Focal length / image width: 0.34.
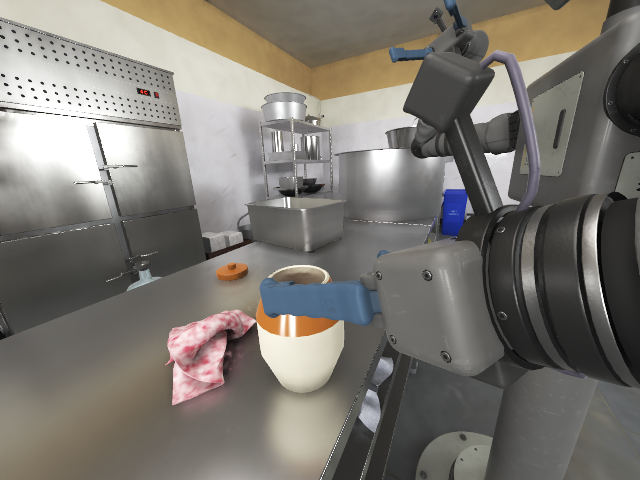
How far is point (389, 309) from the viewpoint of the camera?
0.362ft

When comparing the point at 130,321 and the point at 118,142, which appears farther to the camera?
the point at 118,142

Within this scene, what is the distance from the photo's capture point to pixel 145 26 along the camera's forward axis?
230.9 centimetres

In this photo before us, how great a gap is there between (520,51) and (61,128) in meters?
5.952

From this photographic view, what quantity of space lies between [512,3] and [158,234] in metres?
5.743

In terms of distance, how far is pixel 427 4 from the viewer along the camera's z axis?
3.568 metres

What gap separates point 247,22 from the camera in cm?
381.3

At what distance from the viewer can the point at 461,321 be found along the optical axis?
0.083 m

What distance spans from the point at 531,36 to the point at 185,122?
5.360 meters

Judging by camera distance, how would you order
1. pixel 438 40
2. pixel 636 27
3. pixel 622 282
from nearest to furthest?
pixel 622 282 < pixel 636 27 < pixel 438 40

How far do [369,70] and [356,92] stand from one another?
1.514 ft

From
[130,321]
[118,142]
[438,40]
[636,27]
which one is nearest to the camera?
[636,27]

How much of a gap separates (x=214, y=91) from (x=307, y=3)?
76.49 inches

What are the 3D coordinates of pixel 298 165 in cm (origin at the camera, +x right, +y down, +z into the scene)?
(-42.3, -146.6, 474.7)

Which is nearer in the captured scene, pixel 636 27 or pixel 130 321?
pixel 636 27

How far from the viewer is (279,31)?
4.096 metres

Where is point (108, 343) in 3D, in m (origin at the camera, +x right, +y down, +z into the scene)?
(-0.371, 0.181, 0.423)

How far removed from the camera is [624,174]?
34.0 cm

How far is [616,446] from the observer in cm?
97.9

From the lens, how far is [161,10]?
2848 mm

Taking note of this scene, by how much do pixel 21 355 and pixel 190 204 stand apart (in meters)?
2.070

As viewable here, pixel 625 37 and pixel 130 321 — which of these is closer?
pixel 625 37

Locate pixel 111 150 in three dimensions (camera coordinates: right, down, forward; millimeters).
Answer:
(-1482, -636, 1716)
